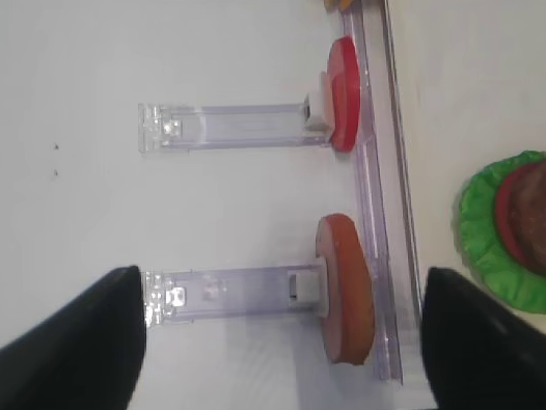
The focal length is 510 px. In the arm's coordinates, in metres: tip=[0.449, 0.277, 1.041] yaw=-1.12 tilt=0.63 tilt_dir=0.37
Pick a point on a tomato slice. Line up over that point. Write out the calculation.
Tomato slice: pixel (501, 201)
Going straight down, the gripper lands at: (259, 296)
Error right in the picture ~ 0.178 m
Error up in the picture ~ 0.065 m
Picture right, in the arm's axes = (cos(yaw), sin(yaw)) = (cos(-1.12), sin(-1.12)) = (0.436, -0.900)
Picture up, in the arm's axes = (-sin(yaw), cos(yaw)) = (0.900, 0.436)
Move = error right * picture right + error up * picture up = 0.178 * (0.436, -0.900) + 0.065 * (0.900, 0.436) = (0.136, -0.132) m
Goal = tip + move = (0.449, 0.277) + (0.136, -0.132) = (0.585, 0.145) m
Distance to move = sqrt(0.136**2 + (-0.132)**2) = 0.190 m
Already lined up (within 0.02 m)? 0.190 >= 0.02, so no
